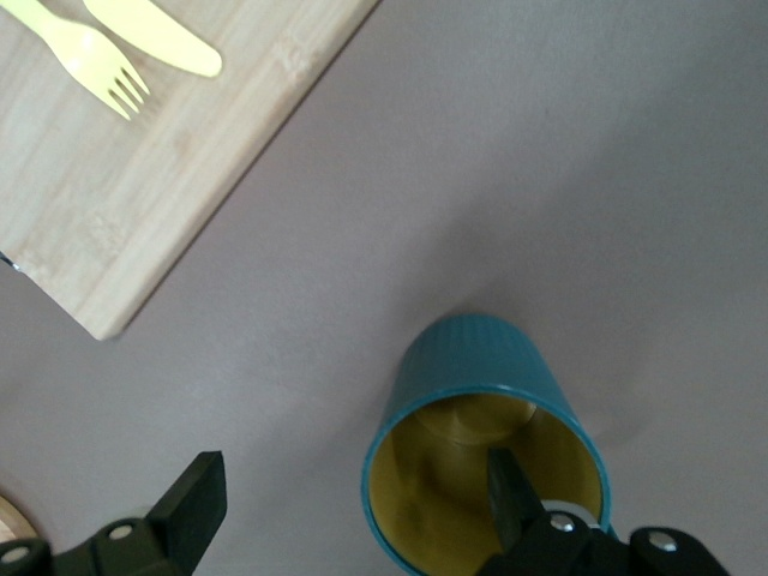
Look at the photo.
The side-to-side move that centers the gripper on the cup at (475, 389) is 1.5 inches to the right.
